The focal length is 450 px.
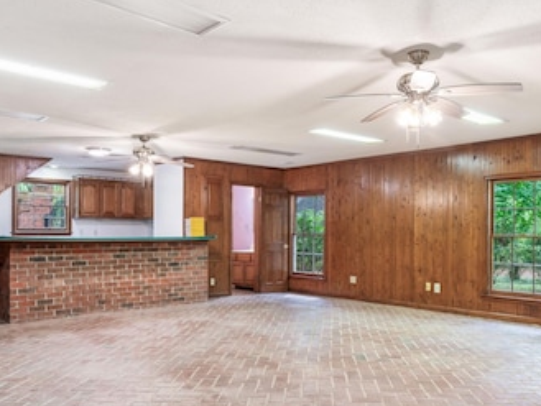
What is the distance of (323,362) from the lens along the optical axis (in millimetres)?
3903

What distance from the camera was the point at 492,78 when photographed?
3.62 metres

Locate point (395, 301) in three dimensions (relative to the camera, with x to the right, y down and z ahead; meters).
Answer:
(2.04, 1.60, 7.10)

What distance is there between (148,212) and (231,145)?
13.3 ft

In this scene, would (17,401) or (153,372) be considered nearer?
(17,401)

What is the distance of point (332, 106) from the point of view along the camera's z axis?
4572mm

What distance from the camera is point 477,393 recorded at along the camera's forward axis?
122 inches

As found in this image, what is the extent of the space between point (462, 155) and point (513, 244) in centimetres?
144

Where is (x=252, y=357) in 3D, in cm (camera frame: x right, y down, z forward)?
(-15, 142, 407)

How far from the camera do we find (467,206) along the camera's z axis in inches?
248

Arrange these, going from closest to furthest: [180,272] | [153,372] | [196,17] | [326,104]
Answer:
1. [196,17]
2. [153,372]
3. [326,104]
4. [180,272]

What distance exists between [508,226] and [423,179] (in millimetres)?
1446

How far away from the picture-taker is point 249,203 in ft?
34.5

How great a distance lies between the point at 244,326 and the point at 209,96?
2.74 m

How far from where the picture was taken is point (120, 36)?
307 centimetres

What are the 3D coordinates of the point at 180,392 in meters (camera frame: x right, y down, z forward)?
(-0.63, 1.35, 3.19)

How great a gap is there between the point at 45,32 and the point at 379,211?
18.6 feet

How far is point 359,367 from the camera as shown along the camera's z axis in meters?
3.75

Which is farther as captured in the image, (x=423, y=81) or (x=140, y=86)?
(x=140, y=86)

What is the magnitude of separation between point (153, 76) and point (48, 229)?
20.8 ft

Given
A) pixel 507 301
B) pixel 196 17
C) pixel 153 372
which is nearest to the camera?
pixel 196 17

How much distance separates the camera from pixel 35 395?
10.4ft

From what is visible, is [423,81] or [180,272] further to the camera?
[180,272]
